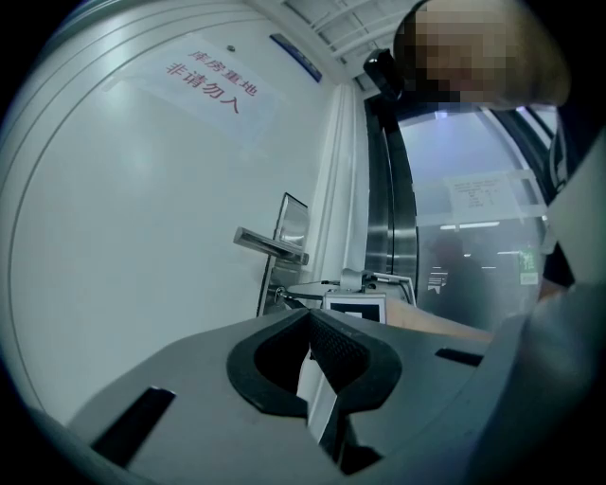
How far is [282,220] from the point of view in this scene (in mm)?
292

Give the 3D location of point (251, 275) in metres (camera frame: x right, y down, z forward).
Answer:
(-0.096, 0.059, 0.242)

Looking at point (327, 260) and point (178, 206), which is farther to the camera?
point (327, 260)

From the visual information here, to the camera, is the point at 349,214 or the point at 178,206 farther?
the point at 349,214

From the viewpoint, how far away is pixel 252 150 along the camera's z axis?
0.246m

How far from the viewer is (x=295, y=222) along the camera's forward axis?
0.315 metres

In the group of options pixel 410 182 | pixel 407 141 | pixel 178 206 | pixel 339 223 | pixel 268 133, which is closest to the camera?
pixel 178 206

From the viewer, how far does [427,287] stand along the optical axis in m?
0.457

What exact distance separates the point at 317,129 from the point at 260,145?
26.8 centimetres

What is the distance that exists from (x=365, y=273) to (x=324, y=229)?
0.181 metres

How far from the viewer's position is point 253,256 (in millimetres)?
247

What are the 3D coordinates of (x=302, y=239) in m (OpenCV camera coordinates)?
(-0.006, -0.006, 0.323)

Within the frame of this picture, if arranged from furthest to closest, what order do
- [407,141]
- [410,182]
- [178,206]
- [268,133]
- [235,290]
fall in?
[407,141] > [410,182] > [268,133] > [235,290] > [178,206]

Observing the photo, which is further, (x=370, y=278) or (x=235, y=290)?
(x=235, y=290)

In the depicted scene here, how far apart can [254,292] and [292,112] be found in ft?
1.566

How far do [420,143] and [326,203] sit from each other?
2.971ft

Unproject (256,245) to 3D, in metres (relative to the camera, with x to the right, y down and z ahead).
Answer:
(-0.067, 0.005, 0.189)

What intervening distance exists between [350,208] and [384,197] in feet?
1.069

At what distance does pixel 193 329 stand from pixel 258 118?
42.1 centimetres

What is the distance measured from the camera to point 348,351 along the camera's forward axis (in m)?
0.065

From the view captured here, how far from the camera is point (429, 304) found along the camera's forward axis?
0.433 m

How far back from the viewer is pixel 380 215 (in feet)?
1.933

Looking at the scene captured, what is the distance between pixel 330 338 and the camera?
0.079m
